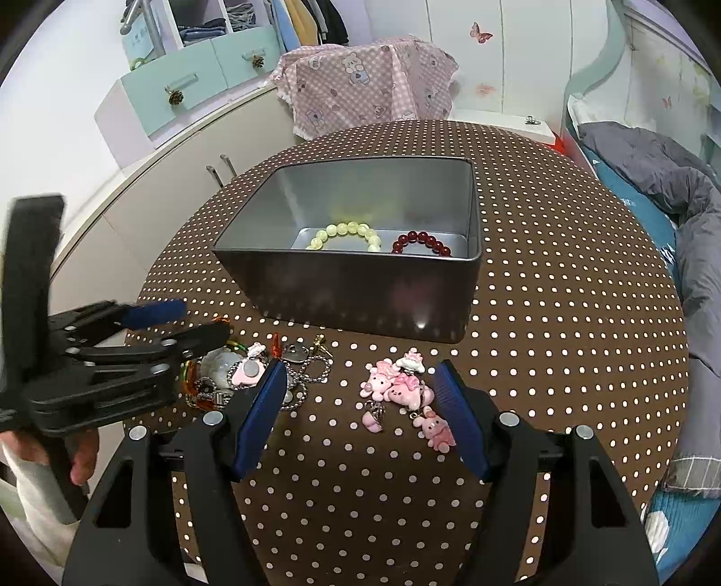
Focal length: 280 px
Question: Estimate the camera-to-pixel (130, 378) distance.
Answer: I'd estimate 8.6 cm.

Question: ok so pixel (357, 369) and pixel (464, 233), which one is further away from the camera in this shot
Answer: The farther one is pixel (464, 233).

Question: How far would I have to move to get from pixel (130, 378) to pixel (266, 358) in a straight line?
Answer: roughly 9.0 cm

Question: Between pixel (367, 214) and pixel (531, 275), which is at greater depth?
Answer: I think pixel (367, 214).

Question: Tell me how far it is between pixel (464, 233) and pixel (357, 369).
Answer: 12.5 cm

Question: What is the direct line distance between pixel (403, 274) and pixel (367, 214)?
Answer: They're about 10.8 cm apart.

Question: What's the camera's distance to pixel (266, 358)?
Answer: 16.6 cm.

